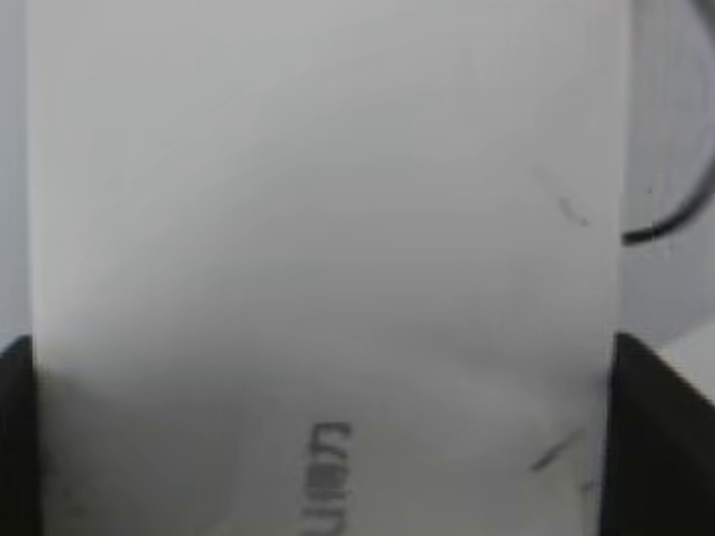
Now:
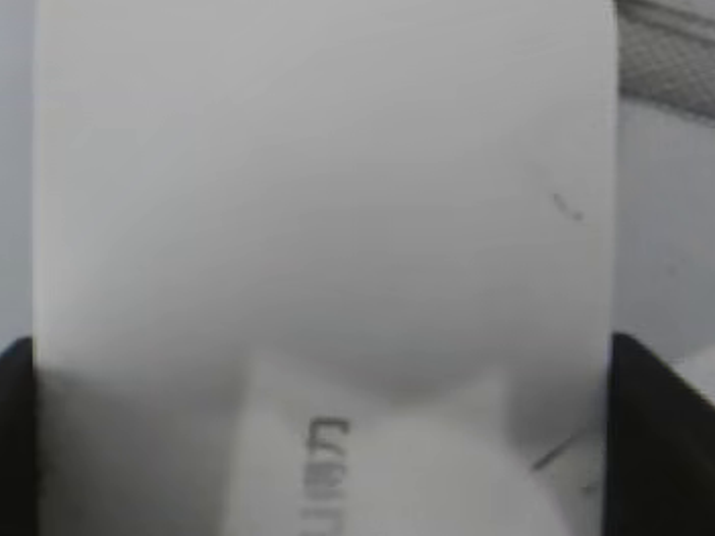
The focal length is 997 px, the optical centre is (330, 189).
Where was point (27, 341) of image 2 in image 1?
on the gripper
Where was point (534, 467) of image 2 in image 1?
moved
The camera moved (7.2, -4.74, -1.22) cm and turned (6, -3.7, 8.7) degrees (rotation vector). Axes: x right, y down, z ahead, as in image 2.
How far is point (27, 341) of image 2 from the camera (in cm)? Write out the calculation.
Match in image 1: it moves with the camera, so can't triangulate
Depth by eye ~ 11.2 cm
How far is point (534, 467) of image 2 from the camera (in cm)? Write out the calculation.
Match in image 1: it moved, so can't triangulate
Depth by eye ~ 10.5 cm
